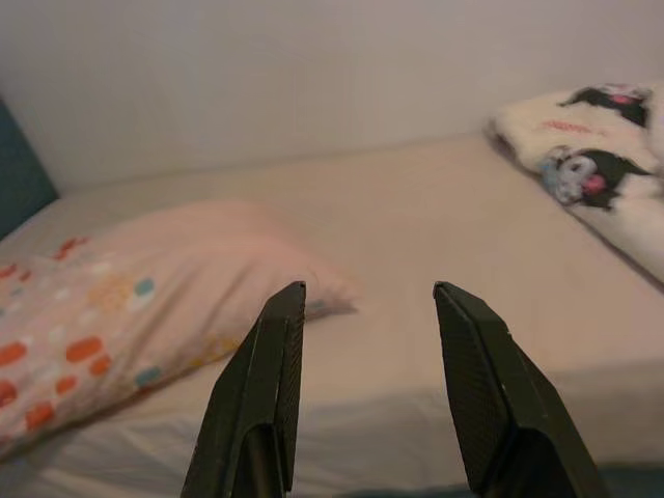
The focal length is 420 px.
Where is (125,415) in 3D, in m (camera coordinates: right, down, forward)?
(-0.264, 0.221, 0.538)

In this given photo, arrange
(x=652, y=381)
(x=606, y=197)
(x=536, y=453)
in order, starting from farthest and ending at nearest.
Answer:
(x=606, y=197)
(x=652, y=381)
(x=536, y=453)

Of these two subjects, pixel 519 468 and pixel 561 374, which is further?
pixel 561 374

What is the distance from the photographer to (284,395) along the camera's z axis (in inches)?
2.91

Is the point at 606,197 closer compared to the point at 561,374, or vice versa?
the point at 561,374

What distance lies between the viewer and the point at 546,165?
34.19 inches

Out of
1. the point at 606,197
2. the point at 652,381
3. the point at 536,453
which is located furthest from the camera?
the point at 606,197

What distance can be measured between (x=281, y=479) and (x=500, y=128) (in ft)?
3.685

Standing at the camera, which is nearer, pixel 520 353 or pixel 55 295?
pixel 520 353

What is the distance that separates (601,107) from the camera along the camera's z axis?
0.985m

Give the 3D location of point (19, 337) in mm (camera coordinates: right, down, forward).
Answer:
(-359, 109, 484)

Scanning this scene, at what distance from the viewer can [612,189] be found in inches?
28.69

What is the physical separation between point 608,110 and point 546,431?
3.783ft

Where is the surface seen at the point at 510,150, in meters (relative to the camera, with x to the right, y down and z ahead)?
(0.459, -0.235, 1.065)

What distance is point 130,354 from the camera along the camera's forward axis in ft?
1.658

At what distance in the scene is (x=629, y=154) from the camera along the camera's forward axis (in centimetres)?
80.1

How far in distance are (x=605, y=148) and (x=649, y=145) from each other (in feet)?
0.301

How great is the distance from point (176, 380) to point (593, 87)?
1.130 meters

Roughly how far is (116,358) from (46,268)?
21.0 cm

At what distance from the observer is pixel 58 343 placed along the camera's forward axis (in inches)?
19.11

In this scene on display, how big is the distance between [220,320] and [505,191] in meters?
0.655

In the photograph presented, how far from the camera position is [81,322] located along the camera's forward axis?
506mm

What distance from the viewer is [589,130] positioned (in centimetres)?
93.3
